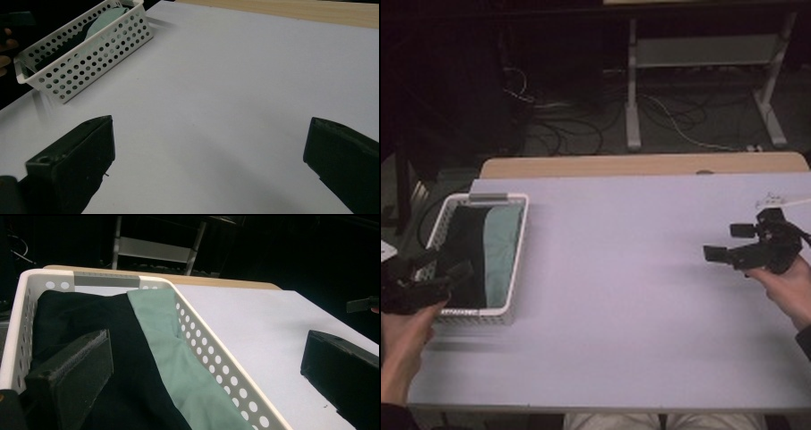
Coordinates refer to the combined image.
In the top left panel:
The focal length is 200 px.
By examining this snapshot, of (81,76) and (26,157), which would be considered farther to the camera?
(81,76)

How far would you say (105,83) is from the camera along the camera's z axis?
0.377 metres

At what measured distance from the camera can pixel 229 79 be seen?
0.273 meters

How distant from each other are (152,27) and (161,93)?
244mm

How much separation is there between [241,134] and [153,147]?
4.29 inches

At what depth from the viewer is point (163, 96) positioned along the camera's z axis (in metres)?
0.298

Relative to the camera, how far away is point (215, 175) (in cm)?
19.7

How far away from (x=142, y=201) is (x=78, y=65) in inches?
11.04

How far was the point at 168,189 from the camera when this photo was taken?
0.203 metres

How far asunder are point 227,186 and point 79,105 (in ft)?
0.994

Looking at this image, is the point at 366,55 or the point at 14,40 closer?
the point at 366,55

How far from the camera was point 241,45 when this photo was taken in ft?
1.030

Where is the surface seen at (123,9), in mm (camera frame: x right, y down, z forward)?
(-129, -188, 376)

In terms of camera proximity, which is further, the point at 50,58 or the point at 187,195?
the point at 50,58

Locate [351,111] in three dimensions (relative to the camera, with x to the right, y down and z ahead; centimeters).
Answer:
(15.8, 0.5, 18.8)

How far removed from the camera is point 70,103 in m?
0.371

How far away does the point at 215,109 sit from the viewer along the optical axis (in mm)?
248

